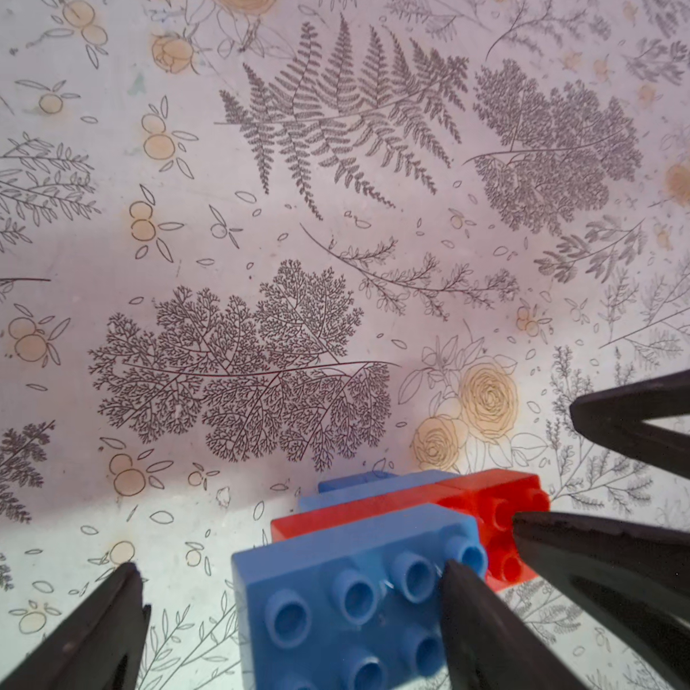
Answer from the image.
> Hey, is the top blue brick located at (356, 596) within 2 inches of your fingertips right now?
yes
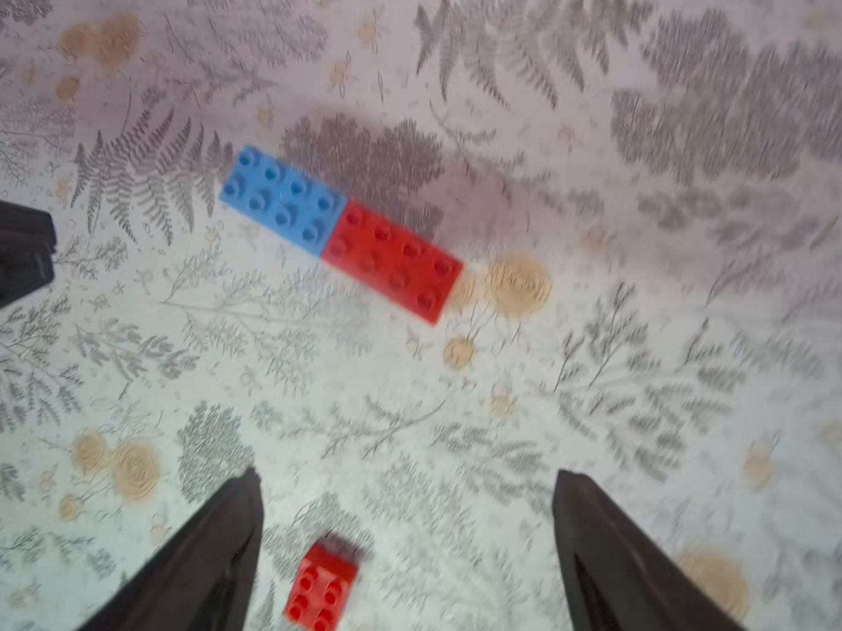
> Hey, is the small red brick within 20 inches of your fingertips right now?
yes
